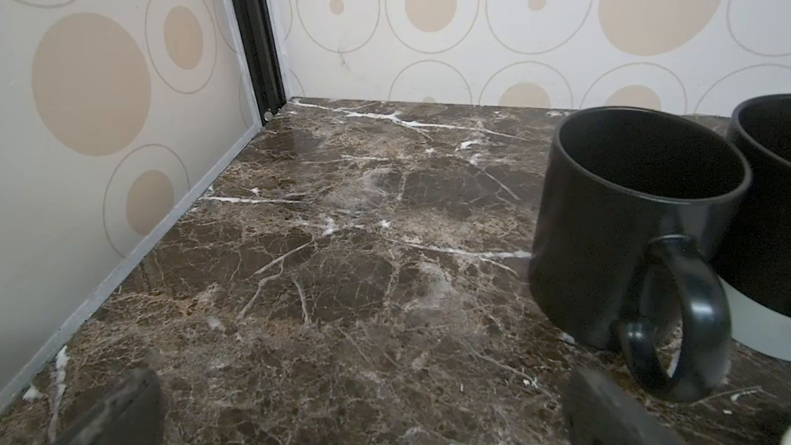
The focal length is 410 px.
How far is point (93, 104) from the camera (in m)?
0.326
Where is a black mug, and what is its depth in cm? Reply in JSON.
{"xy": [660, 231], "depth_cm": 17.4}
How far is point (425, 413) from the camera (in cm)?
20.1
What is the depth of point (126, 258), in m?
0.362
